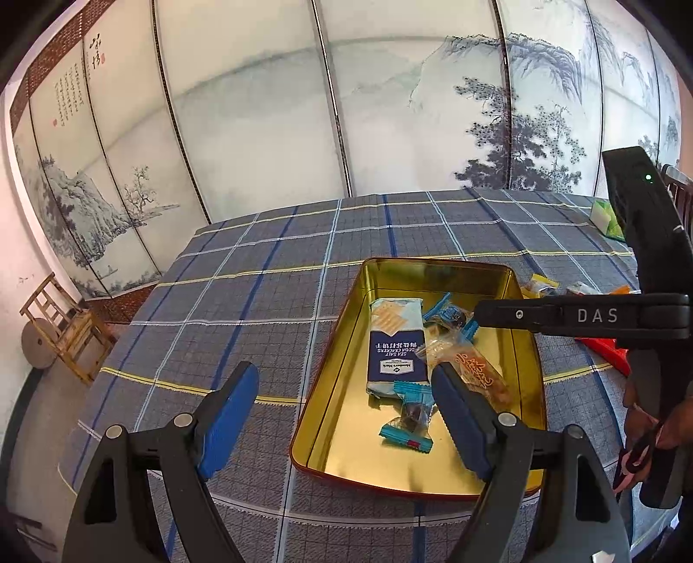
What's the as-the-crow-flies distance from the point at [448, 217] to the point at [298, 306], in cm?
33.0
What's the as-the-crow-flies distance from the point at [329, 127] to the point at [408, 333], in cm?
62.4
What's the as-the-crow-flies distance from the point at [221, 236] to the point at [424, 124], in cm?
60.4
What depth would a depth sensor at the camera report for the point at [408, 333], in cm?
25.8
